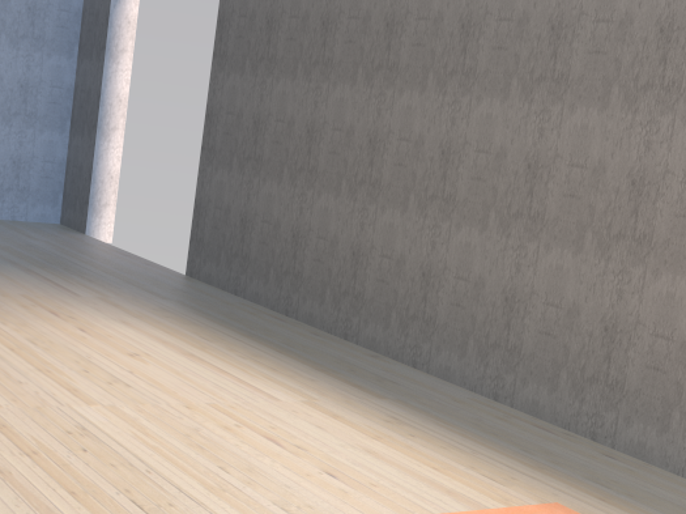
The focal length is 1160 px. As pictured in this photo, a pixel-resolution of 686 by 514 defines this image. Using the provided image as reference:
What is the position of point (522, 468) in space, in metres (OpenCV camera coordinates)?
(0.54, 0.64, 3.48)

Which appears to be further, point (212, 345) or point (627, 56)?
point (212, 345)

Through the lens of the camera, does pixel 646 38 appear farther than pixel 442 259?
No

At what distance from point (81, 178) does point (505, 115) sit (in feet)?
13.2

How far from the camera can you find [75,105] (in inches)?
308

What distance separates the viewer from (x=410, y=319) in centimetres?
480

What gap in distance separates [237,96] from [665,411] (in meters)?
3.13

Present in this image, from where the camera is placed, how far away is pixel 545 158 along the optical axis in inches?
167

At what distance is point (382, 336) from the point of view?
16.3 ft

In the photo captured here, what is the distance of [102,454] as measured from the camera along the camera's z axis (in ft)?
9.90

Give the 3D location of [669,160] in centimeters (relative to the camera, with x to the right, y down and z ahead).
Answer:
(106, -31, 378)

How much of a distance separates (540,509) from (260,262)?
2934mm

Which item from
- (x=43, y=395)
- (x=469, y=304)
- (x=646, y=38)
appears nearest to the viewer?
(x=43, y=395)

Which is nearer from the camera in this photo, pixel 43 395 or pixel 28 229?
pixel 43 395

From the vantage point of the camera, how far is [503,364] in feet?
14.2

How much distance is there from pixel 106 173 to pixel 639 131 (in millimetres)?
4504

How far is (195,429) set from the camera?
3382mm

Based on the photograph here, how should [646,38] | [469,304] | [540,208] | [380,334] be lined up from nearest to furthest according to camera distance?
[646,38] → [540,208] → [469,304] → [380,334]

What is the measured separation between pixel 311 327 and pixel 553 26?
185 centimetres

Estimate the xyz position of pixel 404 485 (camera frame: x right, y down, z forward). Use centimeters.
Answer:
(17, 62, 313)

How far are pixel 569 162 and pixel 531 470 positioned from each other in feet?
3.93

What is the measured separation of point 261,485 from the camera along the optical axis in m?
2.95

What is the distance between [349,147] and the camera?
523 cm
